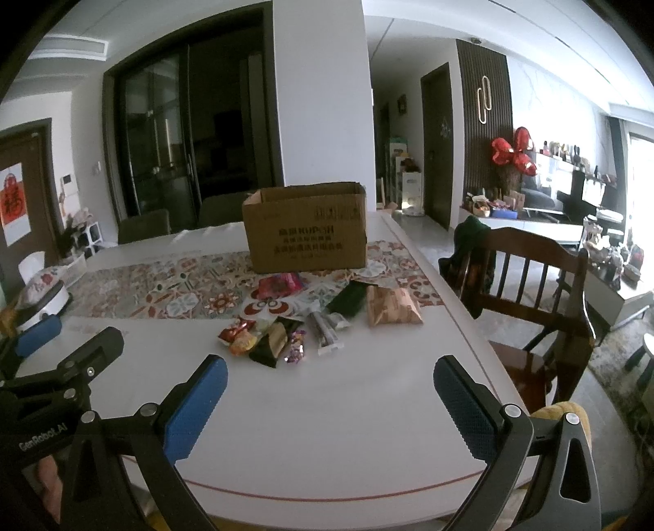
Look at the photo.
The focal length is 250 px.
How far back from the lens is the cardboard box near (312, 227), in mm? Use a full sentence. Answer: The cardboard box near (312, 227) is at a depth of 451 mm.
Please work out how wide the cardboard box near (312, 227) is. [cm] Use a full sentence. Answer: The true width of the cardboard box near (312, 227) is 22 cm.
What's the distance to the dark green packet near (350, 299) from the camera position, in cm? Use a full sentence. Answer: From where the picture was taken, the dark green packet near (350, 299) is about 39 cm away.
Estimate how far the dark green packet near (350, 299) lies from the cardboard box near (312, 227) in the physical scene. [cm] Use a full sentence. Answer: The estimated distance from the dark green packet near (350, 299) to the cardboard box near (312, 227) is 15 cm.
